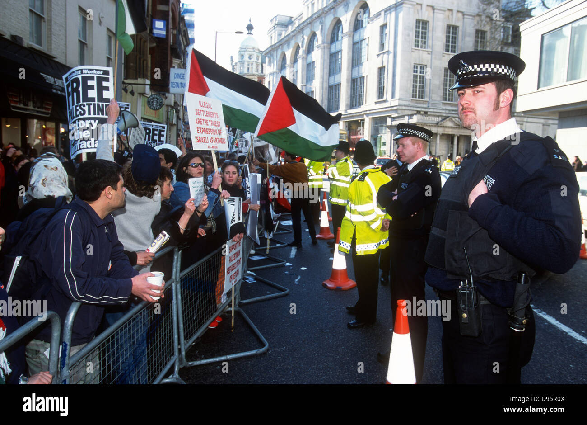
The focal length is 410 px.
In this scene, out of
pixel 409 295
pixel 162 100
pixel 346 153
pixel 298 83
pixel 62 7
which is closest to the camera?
pixel 409 295

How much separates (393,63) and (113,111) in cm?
4201

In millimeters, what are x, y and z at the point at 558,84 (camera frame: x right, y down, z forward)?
(14010, -6748, 21594)

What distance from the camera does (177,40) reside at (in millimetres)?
33625

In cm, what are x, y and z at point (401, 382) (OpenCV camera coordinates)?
(83, 131, 316)

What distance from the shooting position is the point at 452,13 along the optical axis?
4259 centimetres

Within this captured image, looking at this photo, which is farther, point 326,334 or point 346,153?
point 346,153

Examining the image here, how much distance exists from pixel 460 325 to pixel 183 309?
2.73 meters

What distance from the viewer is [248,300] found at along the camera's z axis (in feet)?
18.3

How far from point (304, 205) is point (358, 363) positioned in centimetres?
600

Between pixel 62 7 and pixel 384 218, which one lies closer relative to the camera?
pixel 384 218

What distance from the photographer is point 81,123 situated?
4.91 m

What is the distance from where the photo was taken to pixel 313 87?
61.8m

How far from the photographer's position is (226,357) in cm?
396

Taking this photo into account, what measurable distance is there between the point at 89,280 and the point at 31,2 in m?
11.1

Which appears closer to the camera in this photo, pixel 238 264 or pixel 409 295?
pixel 409 295

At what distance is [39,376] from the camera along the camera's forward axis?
1.93m

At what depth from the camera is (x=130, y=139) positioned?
323 inches

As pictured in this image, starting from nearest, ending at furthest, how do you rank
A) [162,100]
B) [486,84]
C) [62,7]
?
[486,84]
[62,7]
[162,100]

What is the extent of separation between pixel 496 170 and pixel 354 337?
3038 millimetres

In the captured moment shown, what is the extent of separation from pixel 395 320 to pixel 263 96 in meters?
4.23

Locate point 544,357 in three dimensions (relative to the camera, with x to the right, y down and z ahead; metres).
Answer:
(2.47, 1.43, 4.03)

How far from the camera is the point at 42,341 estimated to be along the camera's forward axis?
2439mm
